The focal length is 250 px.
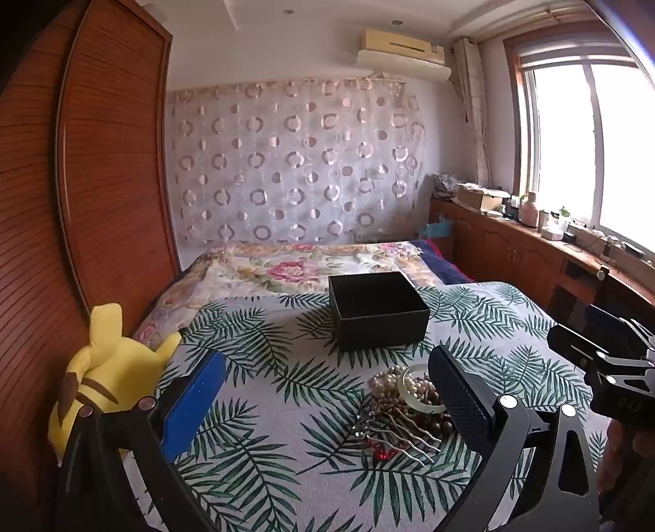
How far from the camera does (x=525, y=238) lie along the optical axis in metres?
1.145

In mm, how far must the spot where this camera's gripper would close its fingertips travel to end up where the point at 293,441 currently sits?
156

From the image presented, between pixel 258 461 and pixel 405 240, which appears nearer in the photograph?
pixel 258 461

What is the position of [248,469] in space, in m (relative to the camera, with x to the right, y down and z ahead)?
(-0.074, 0.180, 0.178)

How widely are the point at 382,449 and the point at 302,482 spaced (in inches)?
3.25

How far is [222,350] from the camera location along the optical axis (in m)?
0.334

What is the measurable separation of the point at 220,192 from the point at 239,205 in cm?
21.2

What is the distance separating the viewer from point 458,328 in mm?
365

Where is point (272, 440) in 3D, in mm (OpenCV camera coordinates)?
(-55, 163, 212)

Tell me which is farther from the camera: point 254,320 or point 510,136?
point 510,136

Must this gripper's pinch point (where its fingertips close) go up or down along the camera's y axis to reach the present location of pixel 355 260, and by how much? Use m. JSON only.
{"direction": "up", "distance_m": 0.133}

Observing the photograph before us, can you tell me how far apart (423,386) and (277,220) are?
6.696 feet

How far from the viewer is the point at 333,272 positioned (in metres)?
1.242

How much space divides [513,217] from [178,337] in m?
2.087

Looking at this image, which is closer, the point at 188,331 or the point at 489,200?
the point at 188,331

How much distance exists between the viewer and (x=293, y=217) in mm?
2125

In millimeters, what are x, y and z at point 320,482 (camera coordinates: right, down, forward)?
(-6, 183, 171)

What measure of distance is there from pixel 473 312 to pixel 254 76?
2.280 meters

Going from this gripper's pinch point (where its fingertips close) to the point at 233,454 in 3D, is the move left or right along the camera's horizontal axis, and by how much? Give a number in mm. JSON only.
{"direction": "left", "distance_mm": 92}

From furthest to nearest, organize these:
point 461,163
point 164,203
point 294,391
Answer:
point 461,163
point 164,203
point 294,391

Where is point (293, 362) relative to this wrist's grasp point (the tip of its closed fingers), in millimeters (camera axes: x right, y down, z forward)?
(-45, 76, 188)

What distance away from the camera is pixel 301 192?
2046 millimetres

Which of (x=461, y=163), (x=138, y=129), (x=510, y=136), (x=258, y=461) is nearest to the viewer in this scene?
(x=258, y=461)

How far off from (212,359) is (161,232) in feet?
4.227

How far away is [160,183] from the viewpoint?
100.4 centimetres

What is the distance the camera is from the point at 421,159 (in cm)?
200.7

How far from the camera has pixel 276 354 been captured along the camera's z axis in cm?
33.1
